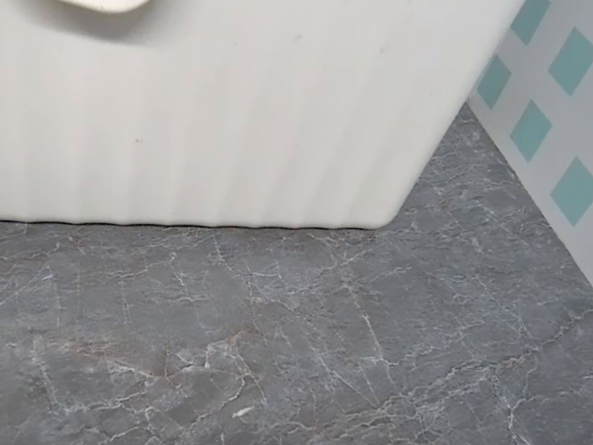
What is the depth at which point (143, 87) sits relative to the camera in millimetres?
211

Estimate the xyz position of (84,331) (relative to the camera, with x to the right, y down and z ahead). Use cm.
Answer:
(-8.3, 3.9, 21.9)

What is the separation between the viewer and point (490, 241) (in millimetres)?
334

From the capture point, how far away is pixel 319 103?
0.239 meters

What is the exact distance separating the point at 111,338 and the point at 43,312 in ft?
0.094

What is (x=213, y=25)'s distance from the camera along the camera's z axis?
20.1cm

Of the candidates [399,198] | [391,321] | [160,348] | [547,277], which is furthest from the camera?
[547,277]

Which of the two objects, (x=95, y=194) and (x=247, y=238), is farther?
(x=247, y=238)

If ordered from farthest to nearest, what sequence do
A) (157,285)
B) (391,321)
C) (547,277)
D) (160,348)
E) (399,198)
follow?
(547,277), (399,198), (391,321), (157,285), (160,348)

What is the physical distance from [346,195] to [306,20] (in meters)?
0.091

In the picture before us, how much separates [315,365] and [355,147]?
0.283 feet

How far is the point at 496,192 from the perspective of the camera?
37.0cm

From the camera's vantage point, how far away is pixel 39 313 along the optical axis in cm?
21.7

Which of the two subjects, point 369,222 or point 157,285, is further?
point 369,222

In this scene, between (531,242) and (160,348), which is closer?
(160,348)

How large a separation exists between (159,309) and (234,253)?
4.8 centimetres

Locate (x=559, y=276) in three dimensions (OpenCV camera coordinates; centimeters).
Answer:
(13.0, 2.7, 32.9)

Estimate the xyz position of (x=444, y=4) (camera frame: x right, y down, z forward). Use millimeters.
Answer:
(48, -69, 224)

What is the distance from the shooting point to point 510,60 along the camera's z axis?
48.3 centimetres

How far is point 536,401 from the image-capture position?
264mm

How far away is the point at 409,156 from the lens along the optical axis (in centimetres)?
27.5

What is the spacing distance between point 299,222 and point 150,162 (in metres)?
0.080

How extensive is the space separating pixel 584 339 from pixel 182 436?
0.652 feet
